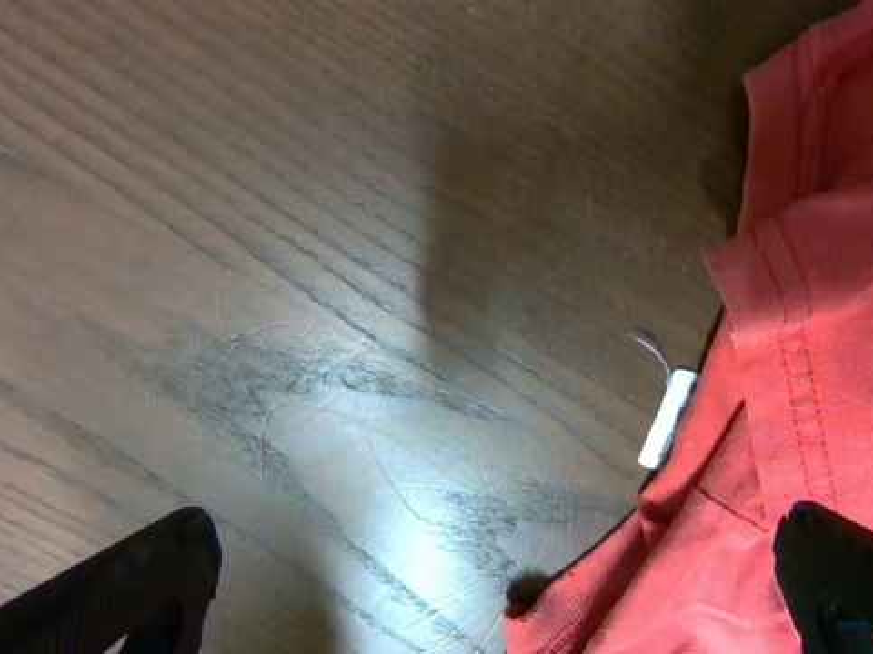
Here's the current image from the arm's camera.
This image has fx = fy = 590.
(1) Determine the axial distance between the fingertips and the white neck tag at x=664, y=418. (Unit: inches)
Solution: Approx. 3.0 in.
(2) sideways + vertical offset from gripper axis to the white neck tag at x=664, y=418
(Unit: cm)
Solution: Move 5.1 cm to the right and 3.0 cm down.
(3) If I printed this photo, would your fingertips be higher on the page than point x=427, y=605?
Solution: Yes.
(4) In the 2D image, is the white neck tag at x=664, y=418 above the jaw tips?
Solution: Yes.
